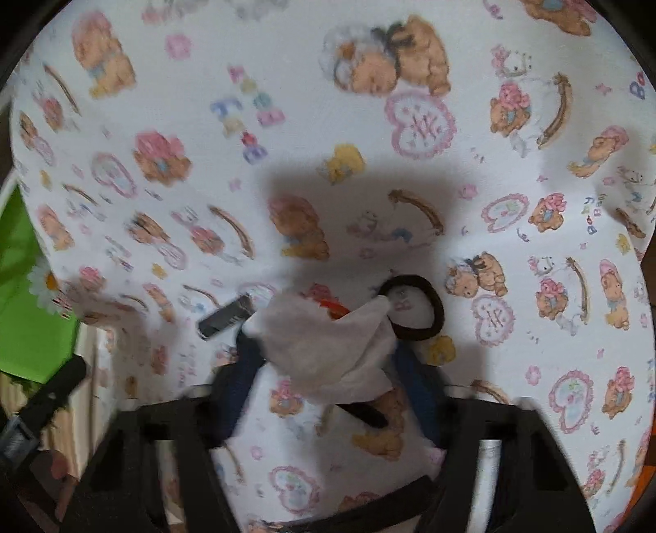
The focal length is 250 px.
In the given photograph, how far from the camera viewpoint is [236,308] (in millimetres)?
168

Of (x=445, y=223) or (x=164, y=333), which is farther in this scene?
(x=164, y=333)

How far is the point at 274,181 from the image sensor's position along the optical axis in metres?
0.099

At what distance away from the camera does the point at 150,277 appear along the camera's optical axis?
17.6 centimetres

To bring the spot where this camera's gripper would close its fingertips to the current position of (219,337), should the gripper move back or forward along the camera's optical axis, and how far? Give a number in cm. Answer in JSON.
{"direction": "forward", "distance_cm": 4.6}

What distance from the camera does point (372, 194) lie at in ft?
0.340

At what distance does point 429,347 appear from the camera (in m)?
0.121

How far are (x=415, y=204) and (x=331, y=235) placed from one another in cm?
4.4

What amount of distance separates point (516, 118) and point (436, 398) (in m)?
0.110

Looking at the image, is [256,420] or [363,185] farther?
[256,420]

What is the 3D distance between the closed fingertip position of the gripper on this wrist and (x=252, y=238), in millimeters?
70

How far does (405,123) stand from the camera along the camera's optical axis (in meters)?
0.074

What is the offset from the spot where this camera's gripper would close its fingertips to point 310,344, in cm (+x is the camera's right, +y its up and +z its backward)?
(-0.9, 0.6, 1.7)

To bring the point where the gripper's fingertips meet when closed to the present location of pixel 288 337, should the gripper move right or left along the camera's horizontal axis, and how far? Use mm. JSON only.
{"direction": "left", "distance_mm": 19}

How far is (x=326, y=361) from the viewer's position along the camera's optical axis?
11.1 cm

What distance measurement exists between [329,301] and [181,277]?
116mm

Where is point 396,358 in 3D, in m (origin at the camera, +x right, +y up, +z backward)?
(0.032, -0.038, -0.110)

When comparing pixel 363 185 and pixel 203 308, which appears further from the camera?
pixel 203 308

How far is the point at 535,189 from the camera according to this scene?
9.4 cm

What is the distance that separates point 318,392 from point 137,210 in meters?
0.144

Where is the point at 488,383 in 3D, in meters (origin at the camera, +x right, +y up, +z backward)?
(0.081, -0.054, -0.100)

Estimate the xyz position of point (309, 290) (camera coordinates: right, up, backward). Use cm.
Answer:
(-1.2, -0.9, -15.9)

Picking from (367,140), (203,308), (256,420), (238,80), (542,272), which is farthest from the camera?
(203,308)

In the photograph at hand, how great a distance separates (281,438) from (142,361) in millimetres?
185

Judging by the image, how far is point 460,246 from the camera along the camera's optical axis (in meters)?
0.128

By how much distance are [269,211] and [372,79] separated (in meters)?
0.075

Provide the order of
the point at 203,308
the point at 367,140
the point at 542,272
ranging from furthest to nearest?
the point at 203,308 → the point at 542,272 → the point at 367,140
